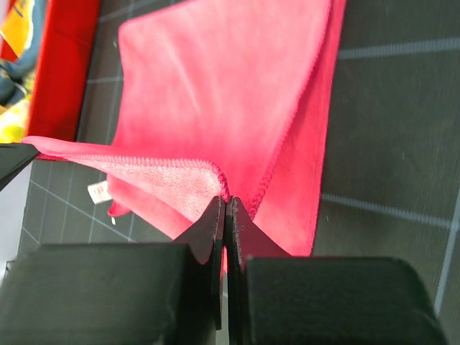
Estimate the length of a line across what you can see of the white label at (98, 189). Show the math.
Actual size ≈ 2.8 cm
Edges: (96, 183), (102, 202)
Size in the image = √((102 - 96)² + (202 - 183)²) = 20 px
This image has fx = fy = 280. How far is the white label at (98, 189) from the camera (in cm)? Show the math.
Depth = focal length × actual size / size in the image = 280 × 2.8 / 20 = 39.2 cm
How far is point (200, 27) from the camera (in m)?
0.303
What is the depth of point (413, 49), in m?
0.182
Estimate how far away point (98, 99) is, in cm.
45.9
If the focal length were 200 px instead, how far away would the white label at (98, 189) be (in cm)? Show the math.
Depth = focal length × actual size / size in the image = 200 × 2.8 / 20 = 28.0 cm
